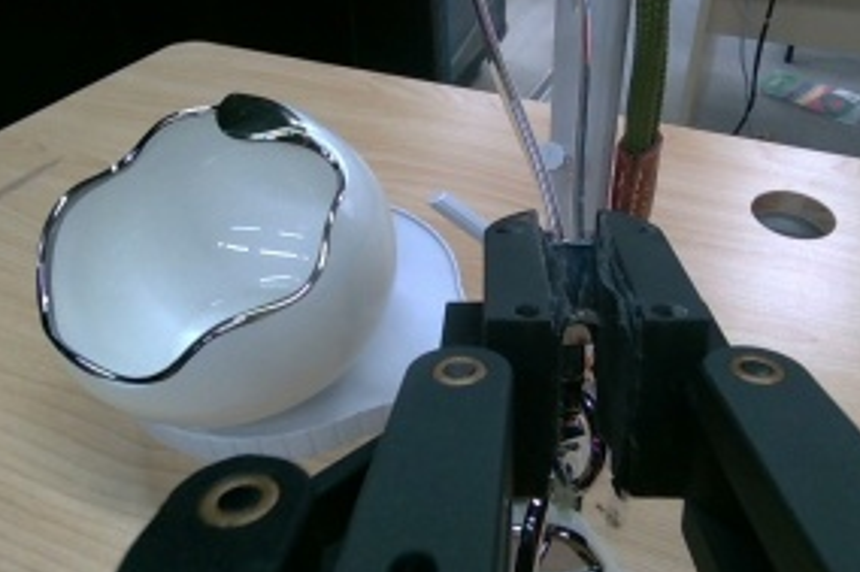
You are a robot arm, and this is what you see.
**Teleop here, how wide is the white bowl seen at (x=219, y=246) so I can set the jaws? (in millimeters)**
Roughly 120 mm

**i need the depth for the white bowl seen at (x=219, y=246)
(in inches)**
Roughly 11.8 in

